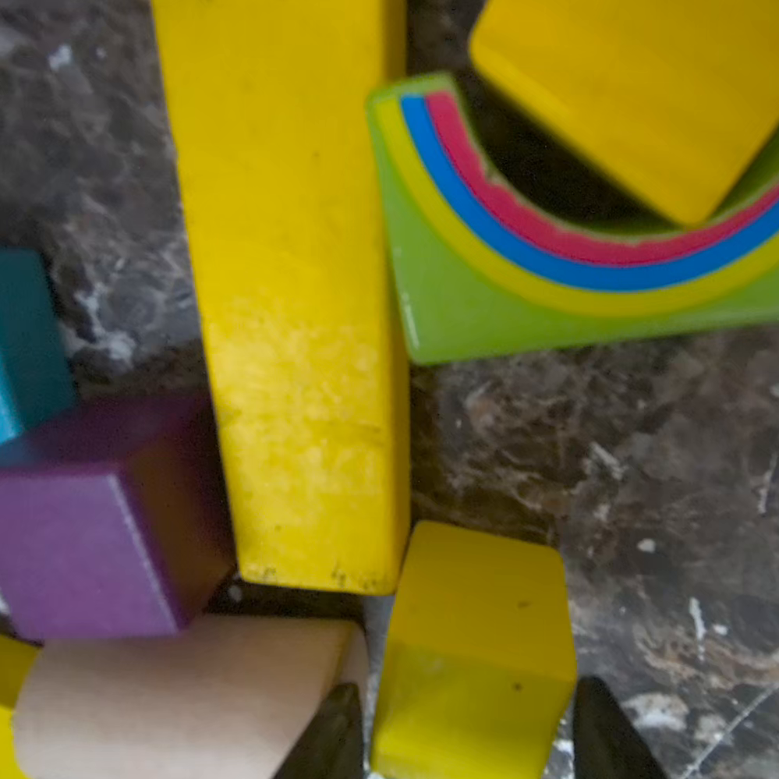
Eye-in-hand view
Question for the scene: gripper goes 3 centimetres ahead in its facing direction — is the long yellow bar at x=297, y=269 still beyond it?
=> no
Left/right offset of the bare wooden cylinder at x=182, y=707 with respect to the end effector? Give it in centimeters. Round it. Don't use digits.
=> five centimetres to the left
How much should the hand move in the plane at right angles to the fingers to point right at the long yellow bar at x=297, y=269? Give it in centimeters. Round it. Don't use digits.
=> two centimetres to the left and seven centimetres up
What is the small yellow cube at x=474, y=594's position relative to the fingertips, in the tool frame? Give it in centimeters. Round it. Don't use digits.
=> zero centimetres to the right, two centimetres up and one centimetre forward
